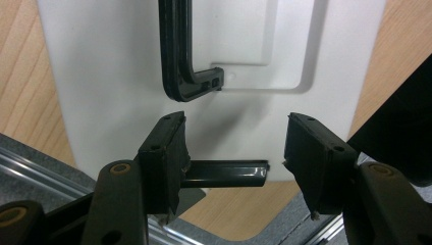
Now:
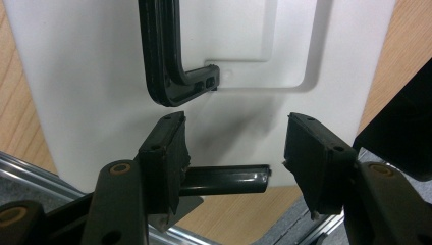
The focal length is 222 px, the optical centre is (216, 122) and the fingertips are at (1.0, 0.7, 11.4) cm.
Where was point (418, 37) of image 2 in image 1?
[407, 46]
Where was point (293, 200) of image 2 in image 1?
[292, 195]
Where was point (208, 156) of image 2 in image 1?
[210, 150]
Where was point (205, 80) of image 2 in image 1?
[211, 80]
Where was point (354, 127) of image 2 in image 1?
[346, 126]
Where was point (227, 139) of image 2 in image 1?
[229, 135]
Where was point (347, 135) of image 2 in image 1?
[341, 134]
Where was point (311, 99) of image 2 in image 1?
[307, 100]
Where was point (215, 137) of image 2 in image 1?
[218, 133]
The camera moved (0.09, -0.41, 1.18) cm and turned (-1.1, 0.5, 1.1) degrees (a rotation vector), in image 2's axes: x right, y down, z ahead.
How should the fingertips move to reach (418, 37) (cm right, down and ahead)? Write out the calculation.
Match in image 1: (407, 46)
Lens distortion: small
With the camera's turn undone = (407, 46) rotated by (1.1, -0.5, -1.1) degrees = (403, 38)
Shift in x = 403 − 418 = -15 px
Pixels from centre = 403 − 216 = 187 px
Depth = (focal length × move right − pixels from centre × move ahead) / shift = (222 × 0.09 − 187 × 1.18) / (-15) = (19.98 − 220.66) / (-15) = -200.68 / (-15) = 13.4 cm
Right of the camera = (x − centre x) × depth / focal length = (418 − 216) × 13.4 / 222 = 12.2 cm
Down from the camera = (y − centre y) × depth / focal length = (37 − 122) × 13.4 / 222 = -5.1 cm
Offset = (right, down, depth) − fingertips = (12.2, -5.1, 13.4) − (1.0, 0.7, 11.4) = (11.2, -5.8, 2.0) cm
Between the fingers? no
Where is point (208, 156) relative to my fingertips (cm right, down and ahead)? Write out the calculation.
Match in image 1: (210, 150)
Lens distortion: small
With the camera's turn undone = (210, 150) rotated by (1.1, -0.5, -1.1) degrees = (209, 146)
Shift in y = 146 − 156 = -10 px
Pixels from centre = 146 − 122 = 24 px
Depth = (focal length × move down − pixels from centre × move ahead) / shift = (222 × (-0.41) − 24 × 1.18) / (-10) = (-91.02 − 28.32) / (-10) = -119.34 / (-10) = 11.9 cm
Right of the camera = (x − centre x) × depth / focal length = (208 − 216) × 11.9 / 222 = -0.4 cm
Down from the camera = (y − centre y) × depth / focal length = (156 − 122) × 11.9 / 222 = 1.8 cm
Offset = (right, down, depth) − fingertips = (-0.4, 1.8, 11.9) − (1.0, 0.7, 11.4) = (-1.4, 1.1, 0.5) cm
Between the fingers? maybe
